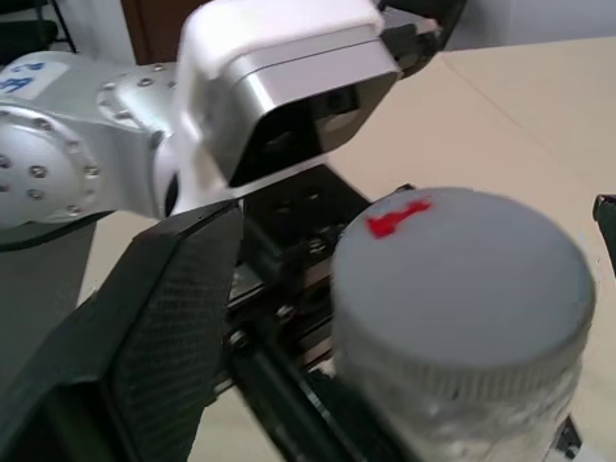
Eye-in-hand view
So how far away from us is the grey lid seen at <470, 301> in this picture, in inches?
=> I'd estimate 3.3 inches.
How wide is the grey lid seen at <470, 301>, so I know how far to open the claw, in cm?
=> Probably around 4.5 centimeters.
